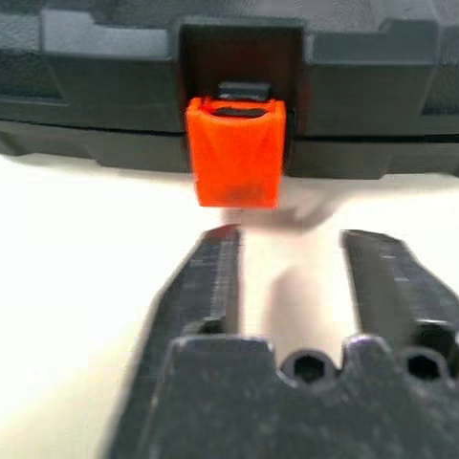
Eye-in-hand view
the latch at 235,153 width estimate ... 1.1 in
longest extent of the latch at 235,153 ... 1.6 in
